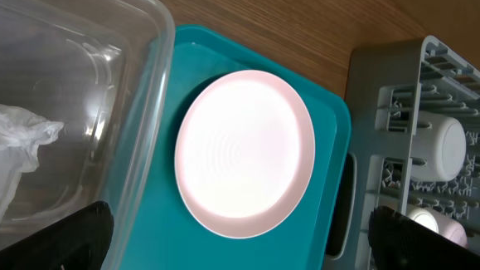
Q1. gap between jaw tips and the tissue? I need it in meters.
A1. 0.161

